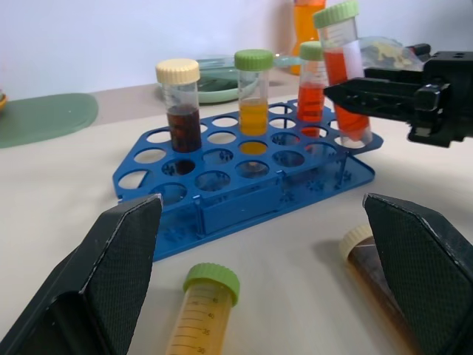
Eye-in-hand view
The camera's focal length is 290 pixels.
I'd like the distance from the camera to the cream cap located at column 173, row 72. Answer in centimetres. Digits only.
21.7
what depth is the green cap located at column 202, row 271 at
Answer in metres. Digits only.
0.169
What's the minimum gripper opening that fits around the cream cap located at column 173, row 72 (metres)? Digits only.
0.032
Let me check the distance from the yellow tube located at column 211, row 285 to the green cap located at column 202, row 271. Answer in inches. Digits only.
0.3
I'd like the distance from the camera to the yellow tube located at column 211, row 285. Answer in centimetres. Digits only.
16.6
